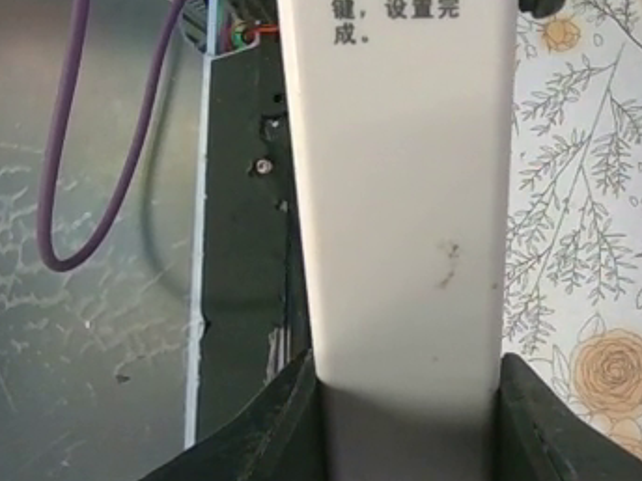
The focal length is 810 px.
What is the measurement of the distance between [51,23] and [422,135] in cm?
58.1

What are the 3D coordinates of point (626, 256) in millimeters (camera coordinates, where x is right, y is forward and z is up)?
(141, 359, -7)

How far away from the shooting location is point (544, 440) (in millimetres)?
96

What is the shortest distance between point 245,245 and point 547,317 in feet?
0.602

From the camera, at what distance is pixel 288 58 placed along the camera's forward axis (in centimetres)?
10.1

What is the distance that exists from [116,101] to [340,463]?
1.553 feet

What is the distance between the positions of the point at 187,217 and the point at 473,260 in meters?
0.407

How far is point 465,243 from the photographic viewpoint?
11.0 centimetres

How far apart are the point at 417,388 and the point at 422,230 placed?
0.028 meters

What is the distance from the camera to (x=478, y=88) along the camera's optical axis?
0.099 metres

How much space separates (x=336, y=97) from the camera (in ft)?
0.333

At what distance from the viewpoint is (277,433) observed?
0.334 feet

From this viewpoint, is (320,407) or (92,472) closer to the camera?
(320,407)

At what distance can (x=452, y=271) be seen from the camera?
11.2 cm

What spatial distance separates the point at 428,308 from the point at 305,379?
0.024m

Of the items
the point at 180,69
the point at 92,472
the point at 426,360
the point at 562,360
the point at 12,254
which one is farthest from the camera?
the point at 12,254

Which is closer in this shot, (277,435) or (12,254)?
(277,435)

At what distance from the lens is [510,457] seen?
0.364 feet

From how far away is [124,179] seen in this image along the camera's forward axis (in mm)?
529

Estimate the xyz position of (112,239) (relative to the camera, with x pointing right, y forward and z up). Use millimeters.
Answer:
(-131, 536, 0)

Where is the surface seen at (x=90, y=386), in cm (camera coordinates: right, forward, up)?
(-14.0, 51.3, -9.1)

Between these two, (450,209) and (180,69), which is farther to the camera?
(180,69)

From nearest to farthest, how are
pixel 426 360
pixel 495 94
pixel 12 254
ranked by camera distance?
pixel 495 94 → pixel 426 360 → pixel 12 254
